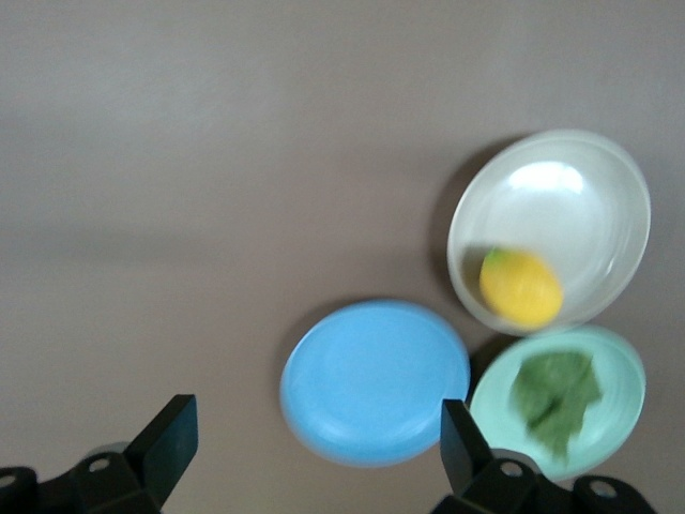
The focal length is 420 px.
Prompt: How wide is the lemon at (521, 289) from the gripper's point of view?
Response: 7.8 centimeters

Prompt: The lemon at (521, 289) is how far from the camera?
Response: 37.3 centimeters

